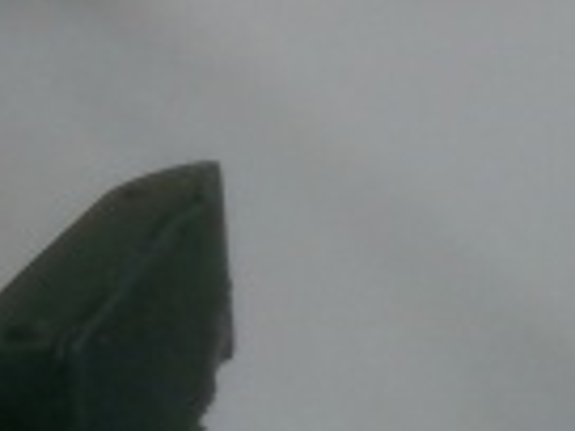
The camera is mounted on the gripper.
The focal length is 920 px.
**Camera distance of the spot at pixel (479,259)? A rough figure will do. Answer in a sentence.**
The spot at pixel (479,259) lies at roughly 23 centimetres from the camera.

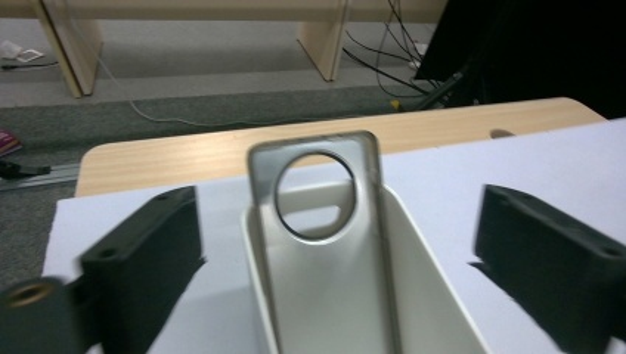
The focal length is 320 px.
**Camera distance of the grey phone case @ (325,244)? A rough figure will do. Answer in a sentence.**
The grey phone case @ (325,244) lies at roughly 20 centimetres from the camera.

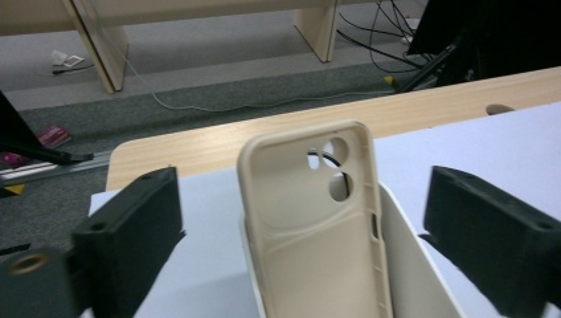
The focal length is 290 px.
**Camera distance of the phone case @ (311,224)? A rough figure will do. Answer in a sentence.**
The phone case @ (311,224) lies at roughly 16 centimetres from the camera.

